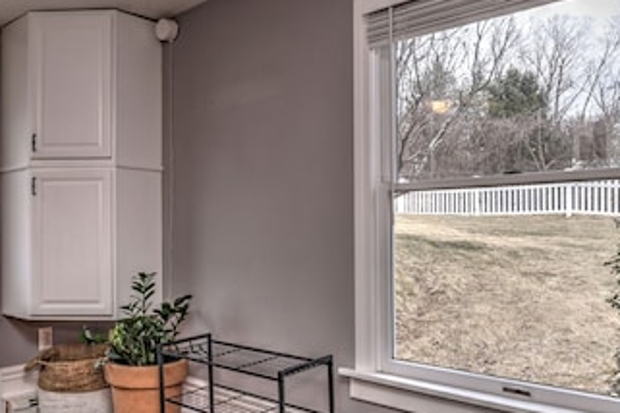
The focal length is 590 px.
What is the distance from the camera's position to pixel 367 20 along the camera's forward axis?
225 centimetres

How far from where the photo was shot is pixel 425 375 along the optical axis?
210 centimetres

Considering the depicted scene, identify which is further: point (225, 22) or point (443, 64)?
point (225, 22)

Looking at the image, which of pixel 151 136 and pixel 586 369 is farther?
pixel 151 136

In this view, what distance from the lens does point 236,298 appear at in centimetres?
263

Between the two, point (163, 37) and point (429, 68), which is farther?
point (163, 37)

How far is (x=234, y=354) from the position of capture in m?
2.63

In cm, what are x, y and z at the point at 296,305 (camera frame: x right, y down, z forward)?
(-7, 41, 242)

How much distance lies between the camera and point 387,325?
7.21ft

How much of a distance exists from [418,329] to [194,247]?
118 centimetres

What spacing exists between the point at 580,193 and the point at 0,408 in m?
2.69

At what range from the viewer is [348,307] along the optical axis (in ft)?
7.42

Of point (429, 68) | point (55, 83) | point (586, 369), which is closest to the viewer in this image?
point (586, 369)

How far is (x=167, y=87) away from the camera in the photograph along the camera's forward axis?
9.80 feet

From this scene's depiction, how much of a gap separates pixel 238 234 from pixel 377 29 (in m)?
1.03

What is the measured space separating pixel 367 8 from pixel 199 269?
1.38 metres

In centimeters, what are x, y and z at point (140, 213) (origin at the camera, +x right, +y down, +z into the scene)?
(-86, 3, 286)

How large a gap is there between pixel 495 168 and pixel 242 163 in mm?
1072

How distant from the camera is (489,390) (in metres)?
1.97

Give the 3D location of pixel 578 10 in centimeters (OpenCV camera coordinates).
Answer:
(75, -57, 193)

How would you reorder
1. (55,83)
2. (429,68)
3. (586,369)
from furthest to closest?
(55,83) → (429,68) → (586,369)

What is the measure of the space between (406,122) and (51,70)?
169 centimetres

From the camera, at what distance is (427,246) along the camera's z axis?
7.09 ft
